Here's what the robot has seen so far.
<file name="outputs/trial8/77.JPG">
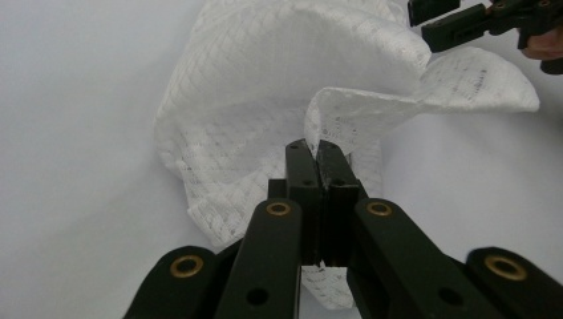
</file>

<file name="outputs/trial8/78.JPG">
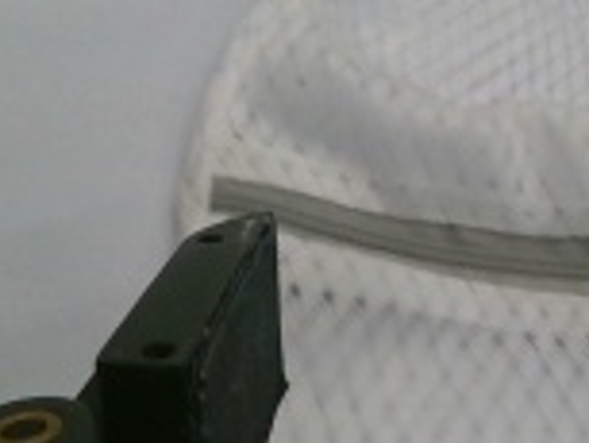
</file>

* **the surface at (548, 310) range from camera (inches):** 7
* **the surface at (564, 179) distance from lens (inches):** 8
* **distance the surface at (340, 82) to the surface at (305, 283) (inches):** 2
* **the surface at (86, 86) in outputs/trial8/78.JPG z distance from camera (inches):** 7
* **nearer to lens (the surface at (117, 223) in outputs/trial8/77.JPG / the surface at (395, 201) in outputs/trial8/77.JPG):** surface at (117, 223) in outputs/trial8/77.JPG
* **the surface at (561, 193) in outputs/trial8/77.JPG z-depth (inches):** 10
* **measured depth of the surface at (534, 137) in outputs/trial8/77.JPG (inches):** 10
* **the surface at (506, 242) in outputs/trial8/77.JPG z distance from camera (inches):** 8
